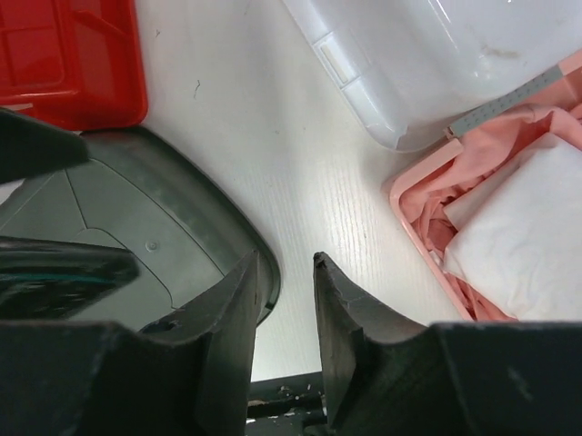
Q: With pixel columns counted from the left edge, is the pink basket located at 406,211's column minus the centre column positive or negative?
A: Positive.
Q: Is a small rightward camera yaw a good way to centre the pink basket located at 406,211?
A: Yes.
